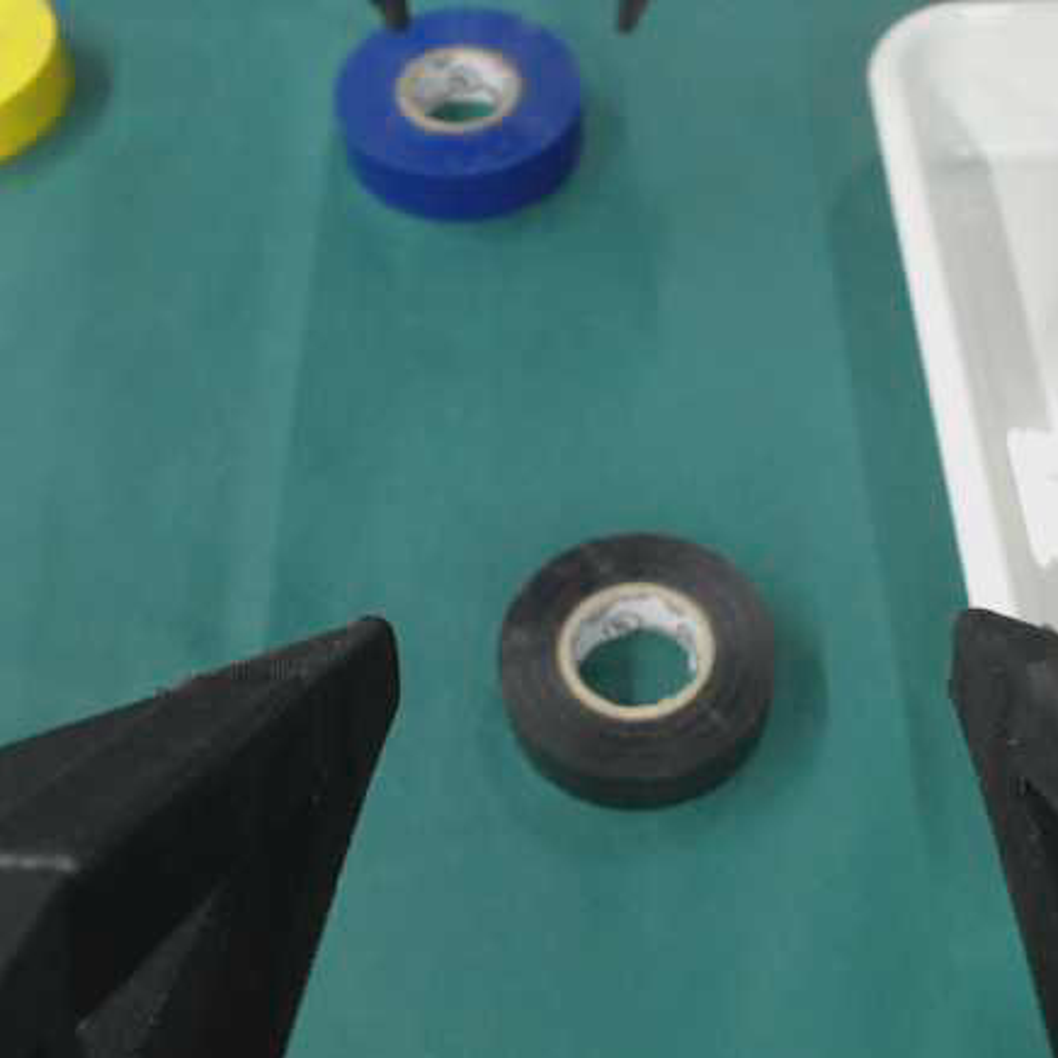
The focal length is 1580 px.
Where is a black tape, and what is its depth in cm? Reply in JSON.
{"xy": [624, 763], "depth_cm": 36.3}
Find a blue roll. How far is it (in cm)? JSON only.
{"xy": [462, 107], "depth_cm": 49.7}
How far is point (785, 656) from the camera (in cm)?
39.7
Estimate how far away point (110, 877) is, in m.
0.095
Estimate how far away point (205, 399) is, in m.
0.439
